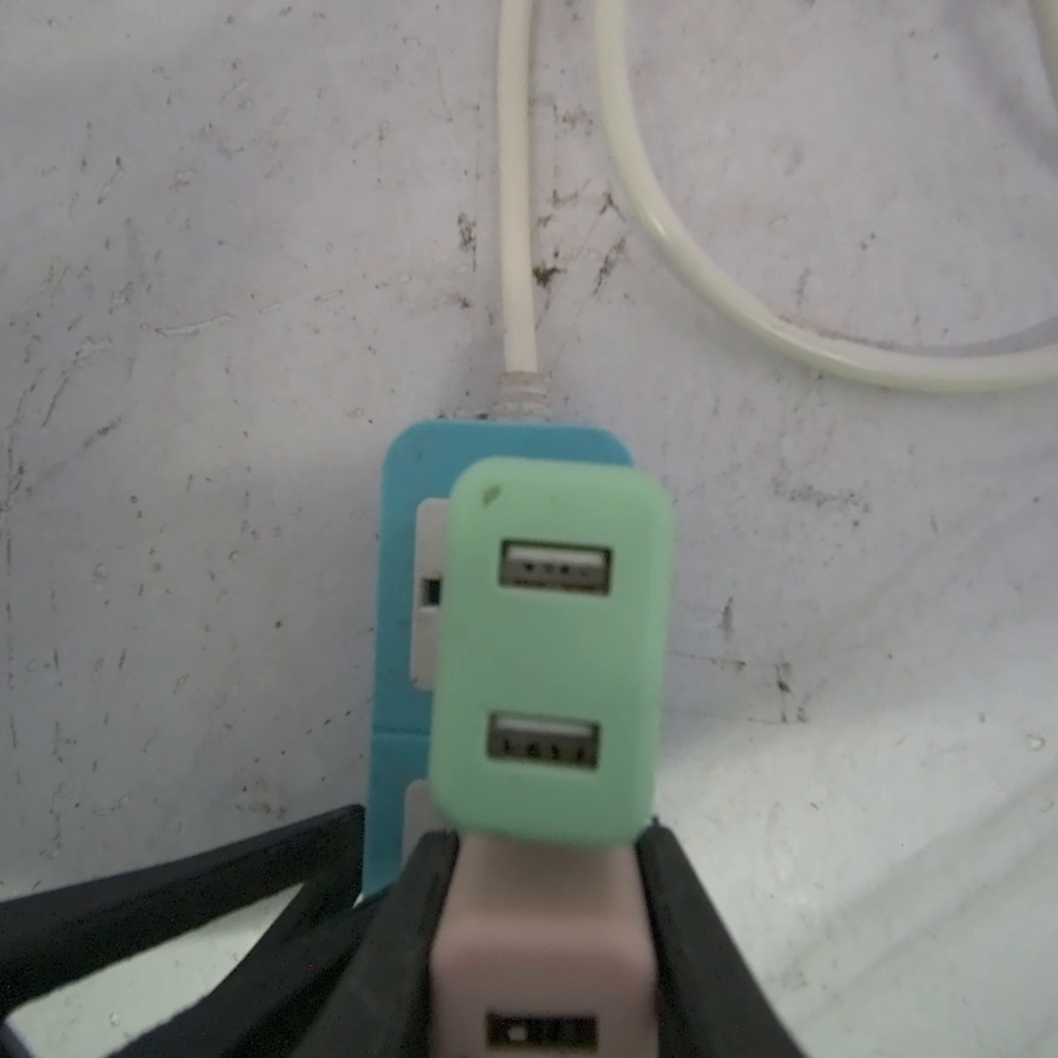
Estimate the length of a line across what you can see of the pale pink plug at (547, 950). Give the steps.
True size: about 2.5 cm
Edge pixels: (432, 950), (654, 950)
Apparent size = 654 - 432 = 222 px
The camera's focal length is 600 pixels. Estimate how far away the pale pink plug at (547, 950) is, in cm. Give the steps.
Distance = focal length * true size / apparent size = 600 * 2.5 / 222 = 6.8 cm
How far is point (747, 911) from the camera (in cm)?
13.8
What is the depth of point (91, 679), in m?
0.15
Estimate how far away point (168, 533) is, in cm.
14.9
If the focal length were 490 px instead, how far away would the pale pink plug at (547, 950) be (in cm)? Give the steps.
Distance = focal length * true size / apparent size = 490 * 2.5 / 222 = 5.5 cm
